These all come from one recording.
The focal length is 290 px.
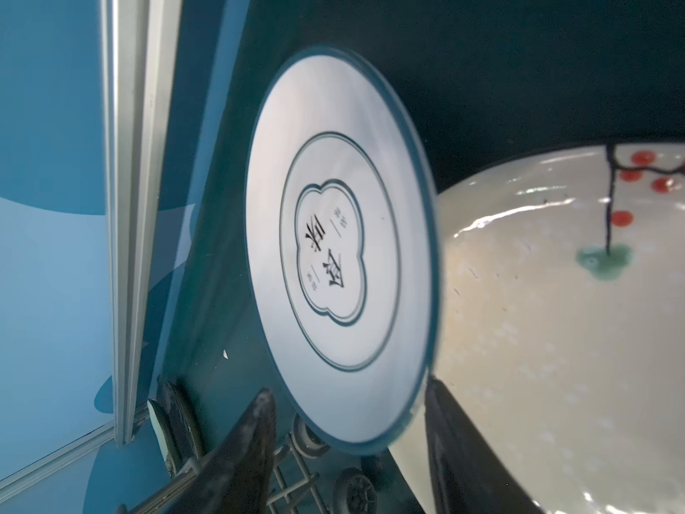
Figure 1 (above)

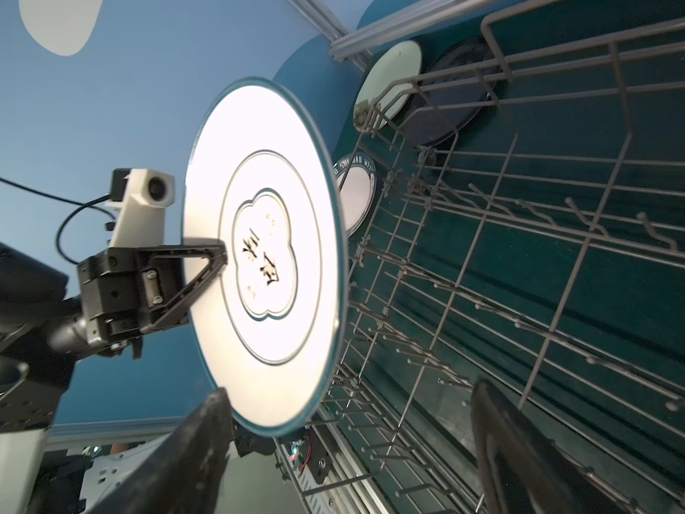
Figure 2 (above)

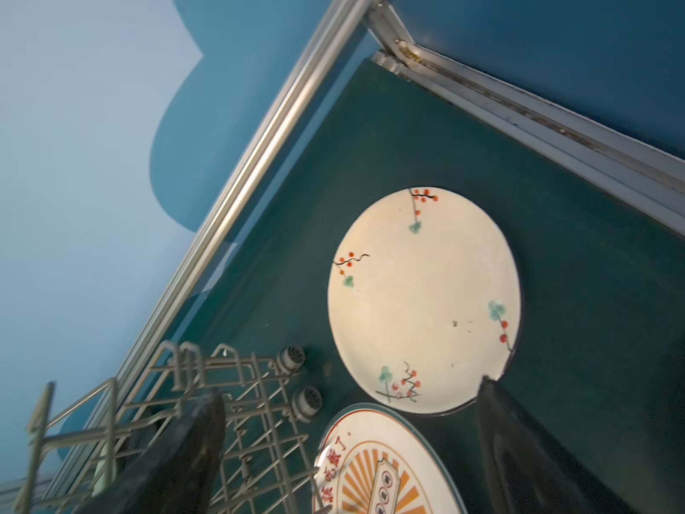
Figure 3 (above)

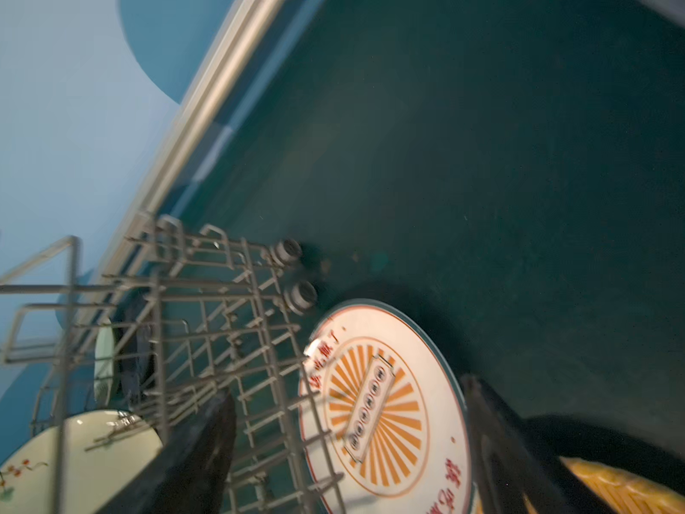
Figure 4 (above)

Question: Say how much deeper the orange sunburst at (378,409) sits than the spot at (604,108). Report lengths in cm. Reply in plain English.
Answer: Close to 7.1 cm.

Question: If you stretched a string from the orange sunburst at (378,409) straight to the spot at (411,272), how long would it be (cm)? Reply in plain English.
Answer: My estimate is 11.0 cm.

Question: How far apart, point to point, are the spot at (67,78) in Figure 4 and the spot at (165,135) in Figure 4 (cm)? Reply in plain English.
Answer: About 12.0 cm, straight-line.

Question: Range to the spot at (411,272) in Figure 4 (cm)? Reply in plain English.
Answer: 25.0 cm, roughly.

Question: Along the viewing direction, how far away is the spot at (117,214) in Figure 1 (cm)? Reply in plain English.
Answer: It's roughly 23.9 cm from the lens.

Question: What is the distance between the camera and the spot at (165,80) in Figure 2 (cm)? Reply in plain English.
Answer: It's 54.6 cm away.

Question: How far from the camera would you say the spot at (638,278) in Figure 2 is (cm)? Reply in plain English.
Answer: Around 27.1 cm.

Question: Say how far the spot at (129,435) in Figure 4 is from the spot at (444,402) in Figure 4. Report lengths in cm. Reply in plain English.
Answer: That's roughly 46.0 cm.

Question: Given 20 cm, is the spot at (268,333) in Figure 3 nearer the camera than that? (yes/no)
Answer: no

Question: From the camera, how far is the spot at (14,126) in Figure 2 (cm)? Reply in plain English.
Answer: Looks like 46.0 cm.

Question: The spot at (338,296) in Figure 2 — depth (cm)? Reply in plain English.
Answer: 12.4 cm, roughly.

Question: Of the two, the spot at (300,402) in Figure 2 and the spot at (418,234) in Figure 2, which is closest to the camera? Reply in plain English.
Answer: The spot at (300,402) in Figure 2.

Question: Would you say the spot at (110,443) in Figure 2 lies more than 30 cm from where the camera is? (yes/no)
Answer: yes

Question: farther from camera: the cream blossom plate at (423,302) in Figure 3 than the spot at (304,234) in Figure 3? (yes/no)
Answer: no

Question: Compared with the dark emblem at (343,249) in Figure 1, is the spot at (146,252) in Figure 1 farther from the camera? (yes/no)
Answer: yes

